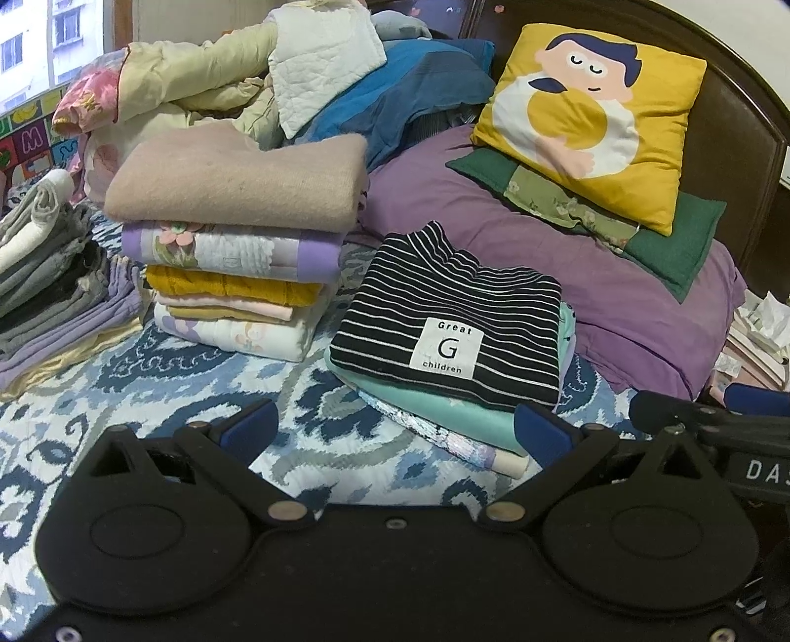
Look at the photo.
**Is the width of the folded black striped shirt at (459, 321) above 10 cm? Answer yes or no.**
yes

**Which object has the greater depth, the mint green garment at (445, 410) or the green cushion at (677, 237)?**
the green cushion

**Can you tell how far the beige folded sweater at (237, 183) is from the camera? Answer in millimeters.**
around 235 mm

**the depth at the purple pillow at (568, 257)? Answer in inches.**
around 17.2 in

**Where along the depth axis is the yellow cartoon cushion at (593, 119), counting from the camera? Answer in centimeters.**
around 42.6 cm

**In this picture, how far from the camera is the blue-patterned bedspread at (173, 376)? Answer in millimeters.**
around 344 mm

